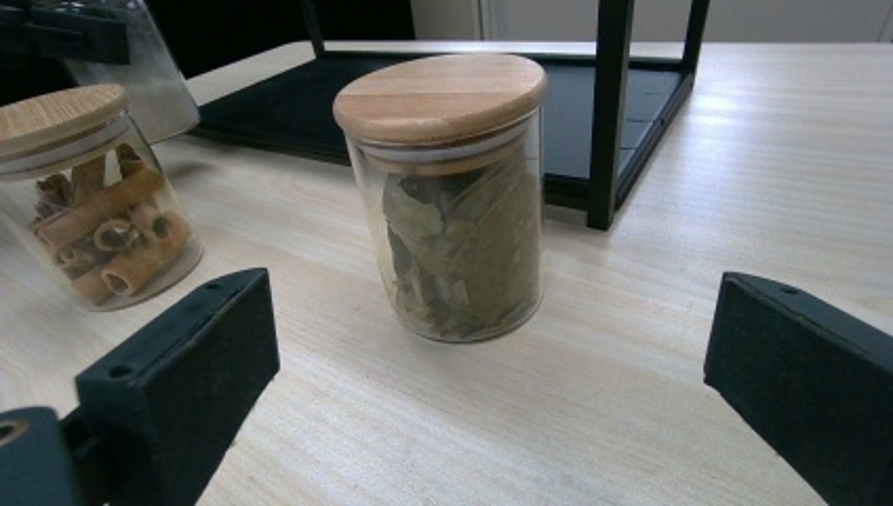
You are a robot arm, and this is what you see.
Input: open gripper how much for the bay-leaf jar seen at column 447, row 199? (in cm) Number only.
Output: 6.1
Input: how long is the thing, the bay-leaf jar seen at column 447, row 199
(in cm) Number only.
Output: 10.4
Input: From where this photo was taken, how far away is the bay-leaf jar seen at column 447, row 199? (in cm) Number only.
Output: 13.9
